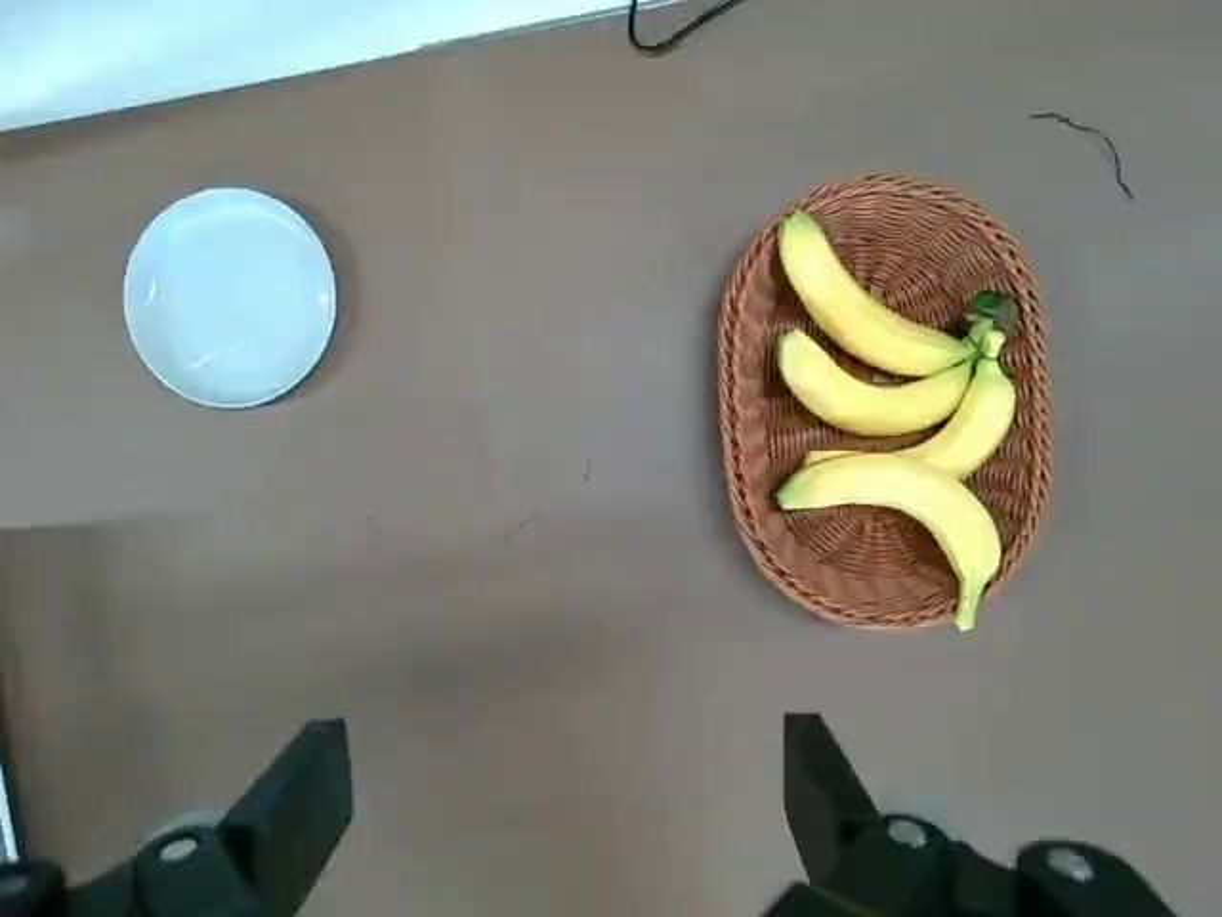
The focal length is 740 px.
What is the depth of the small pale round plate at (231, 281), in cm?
64.1
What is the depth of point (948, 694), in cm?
63.2
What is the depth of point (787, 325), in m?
0.61
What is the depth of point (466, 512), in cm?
64.5
